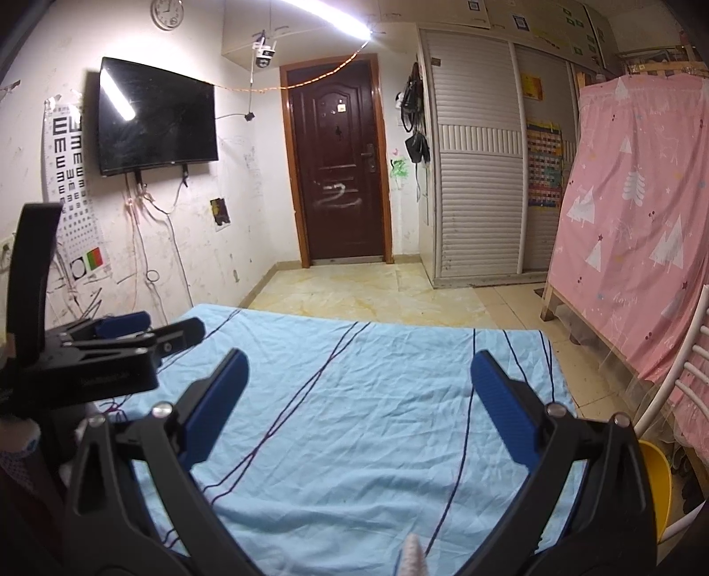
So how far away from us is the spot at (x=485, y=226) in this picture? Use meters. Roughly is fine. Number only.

1.87

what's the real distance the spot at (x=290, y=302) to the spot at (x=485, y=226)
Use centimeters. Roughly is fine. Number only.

161

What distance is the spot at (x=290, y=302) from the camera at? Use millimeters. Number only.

2084

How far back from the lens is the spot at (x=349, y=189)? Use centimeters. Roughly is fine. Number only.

247

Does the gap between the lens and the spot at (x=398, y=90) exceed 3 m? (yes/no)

no

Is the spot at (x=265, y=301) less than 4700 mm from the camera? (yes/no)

yes

